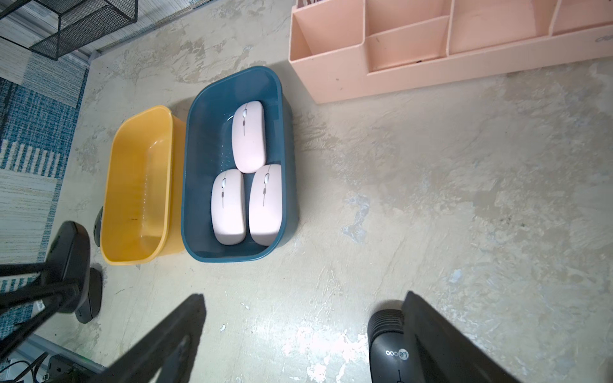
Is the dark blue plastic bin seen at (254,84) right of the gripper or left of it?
left

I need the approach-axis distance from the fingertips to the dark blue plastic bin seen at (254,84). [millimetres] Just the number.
295

